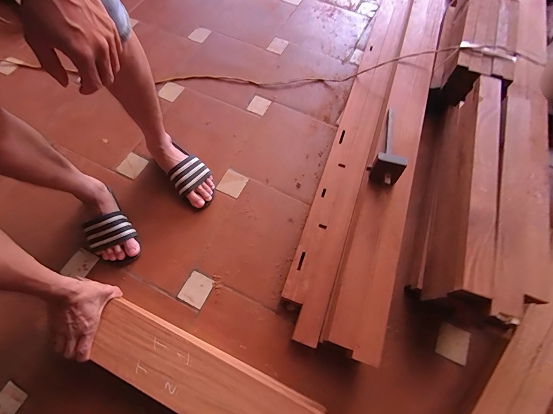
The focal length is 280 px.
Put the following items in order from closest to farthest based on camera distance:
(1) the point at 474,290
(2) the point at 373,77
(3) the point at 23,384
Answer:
1. (1) the point at 474,290
2. (3) the point at 23,384
3. (2) the point at 373,77

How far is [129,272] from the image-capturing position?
0.708 m

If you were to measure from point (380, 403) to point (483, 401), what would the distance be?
0.713ft

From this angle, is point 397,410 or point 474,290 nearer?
point 474,290

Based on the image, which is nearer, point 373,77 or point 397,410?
point 397,410

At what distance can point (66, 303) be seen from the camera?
488mm

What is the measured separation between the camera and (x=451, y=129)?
2.665 ft

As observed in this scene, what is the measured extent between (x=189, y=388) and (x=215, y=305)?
19.4 centimetres

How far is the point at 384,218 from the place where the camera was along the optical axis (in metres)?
0.687

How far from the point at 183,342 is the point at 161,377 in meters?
0.069

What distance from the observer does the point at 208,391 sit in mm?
519

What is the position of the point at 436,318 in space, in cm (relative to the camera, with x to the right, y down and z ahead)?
(39.7, 27.8, 69.2)

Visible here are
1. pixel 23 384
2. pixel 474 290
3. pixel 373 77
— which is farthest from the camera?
pixel 373 77

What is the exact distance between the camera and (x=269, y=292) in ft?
2.298

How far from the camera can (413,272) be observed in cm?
72.0

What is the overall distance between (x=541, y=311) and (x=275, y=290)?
24.23 inches

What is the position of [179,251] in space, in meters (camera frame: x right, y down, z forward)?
(-0.257, 0.118, 0.739)

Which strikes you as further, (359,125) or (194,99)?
(194,99)

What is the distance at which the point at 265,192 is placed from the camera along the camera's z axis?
0.814 metres

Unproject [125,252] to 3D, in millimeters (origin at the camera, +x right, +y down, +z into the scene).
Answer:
(-386, 118, 712)

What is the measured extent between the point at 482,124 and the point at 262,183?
57.2 cm

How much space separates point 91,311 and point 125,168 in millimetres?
452

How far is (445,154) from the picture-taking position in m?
0.784
